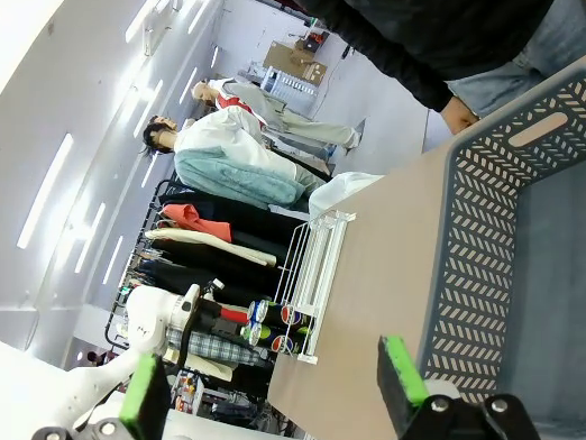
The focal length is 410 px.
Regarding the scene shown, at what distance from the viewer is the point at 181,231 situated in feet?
6.301

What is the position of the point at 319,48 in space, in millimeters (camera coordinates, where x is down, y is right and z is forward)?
(-2394, 380, 5346)

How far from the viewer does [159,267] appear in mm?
1893

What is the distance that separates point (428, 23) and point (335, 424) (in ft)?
2.464

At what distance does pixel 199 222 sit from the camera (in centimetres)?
202.1

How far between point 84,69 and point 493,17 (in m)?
3.464

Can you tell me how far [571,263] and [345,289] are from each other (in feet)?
1.902

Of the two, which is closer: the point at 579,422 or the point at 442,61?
the point at 579,422

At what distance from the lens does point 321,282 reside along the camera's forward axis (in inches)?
40.48

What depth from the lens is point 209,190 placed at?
230.9 centimetres

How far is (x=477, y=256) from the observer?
0.434 metres

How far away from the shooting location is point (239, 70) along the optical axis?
5731mm

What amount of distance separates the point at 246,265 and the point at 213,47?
467.9 cm

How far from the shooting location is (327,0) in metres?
0.676

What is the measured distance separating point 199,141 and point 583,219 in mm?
2091

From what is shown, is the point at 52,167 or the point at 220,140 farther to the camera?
the point at 52,167

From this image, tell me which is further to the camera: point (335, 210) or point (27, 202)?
point (27, 202)

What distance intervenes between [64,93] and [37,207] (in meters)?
1.005

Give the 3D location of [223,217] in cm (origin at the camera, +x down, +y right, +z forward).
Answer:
(-1.5, -37.1, 216.6)

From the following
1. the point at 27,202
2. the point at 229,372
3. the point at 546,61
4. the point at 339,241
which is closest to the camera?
the point at 546,61

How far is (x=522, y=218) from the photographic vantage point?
470 mm

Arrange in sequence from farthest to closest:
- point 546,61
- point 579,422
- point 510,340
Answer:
point 546,61 → point 510,340 → point 579,422

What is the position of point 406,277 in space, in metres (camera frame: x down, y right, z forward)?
(0.101, 0.200, 0.689)
